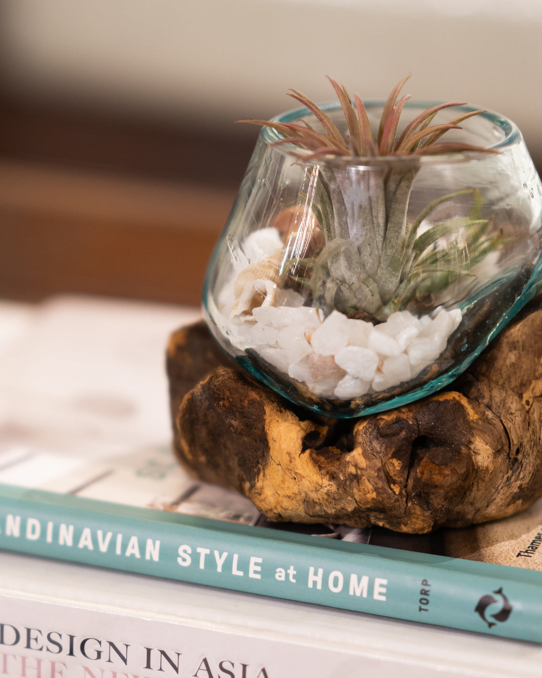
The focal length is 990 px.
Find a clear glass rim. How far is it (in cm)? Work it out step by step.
Position in the image: (397, 160)
Edge pixels: (263, 138), (521, 138)
Span in pixels = 521 - 263 = 258 px
True span ~ 8.6 cm
Depth = focal length * true span / span in pixels = 990 * 8.6 / 258 = 33.0 cm
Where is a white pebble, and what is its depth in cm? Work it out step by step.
Position in the image: (358, 361)
Edge pixels: (335, 353), (376, 369)
Span in pixels = sqrt((376 - 335)**2 + (369 - 353)**2) = 44 px
True span ~ 1.4 cm
Depth = focal length * true span / span in pixels = 990 * 1.4 / 44 = 31.5 cm
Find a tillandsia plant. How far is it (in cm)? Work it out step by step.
Position in the image: (378, 209)
Edge pixels: (335, 81), (400, 307)
Span in pixels = sqrt((400 - 335)**2 + (307 - 81)**2) = 235 px
True span ~ 7.7 cm
Depth = focal length * true span / span in pixels = 990 * 7.7 / 235 = 32.4 cm
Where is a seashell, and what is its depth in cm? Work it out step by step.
Position in the image: (257, 284)
Edge pixels: (233, 315), (283, 250)
Span in pixels = sqrt((283 - 233)**2 + (315 - 250)**2) = 82 px
True span ~ 2.8 cm
Depth = focal length * true span / span in pixels = 990 * 2.8 / 82 = 33.8 cm
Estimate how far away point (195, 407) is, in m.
0.379
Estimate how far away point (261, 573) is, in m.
0.341
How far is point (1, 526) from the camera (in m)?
0.358
